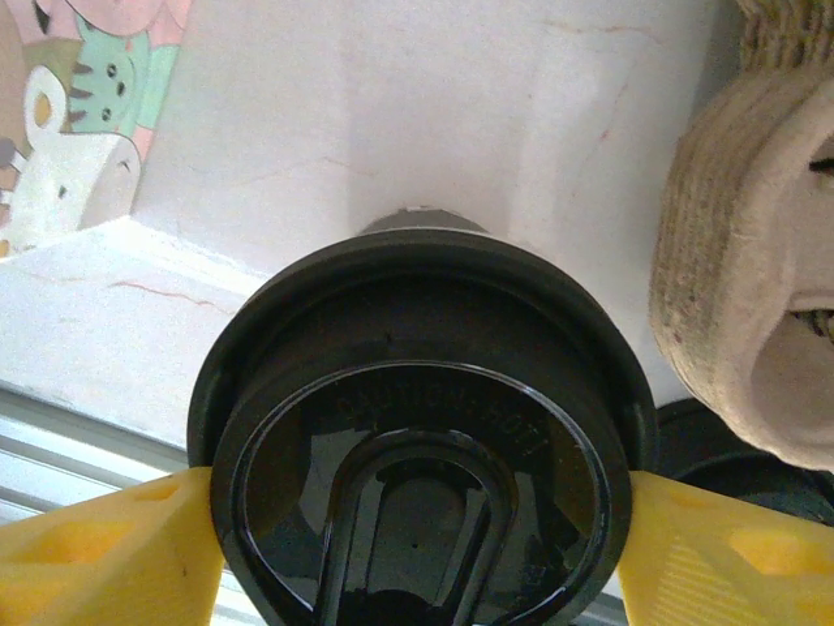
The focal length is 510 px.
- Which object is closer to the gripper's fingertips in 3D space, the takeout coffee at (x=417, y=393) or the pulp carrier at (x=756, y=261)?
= takeout coffee
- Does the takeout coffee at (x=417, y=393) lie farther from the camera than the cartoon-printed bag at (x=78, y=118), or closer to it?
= closer
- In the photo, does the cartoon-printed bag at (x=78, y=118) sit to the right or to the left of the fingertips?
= left
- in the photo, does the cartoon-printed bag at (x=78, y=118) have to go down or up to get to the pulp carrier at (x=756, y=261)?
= down
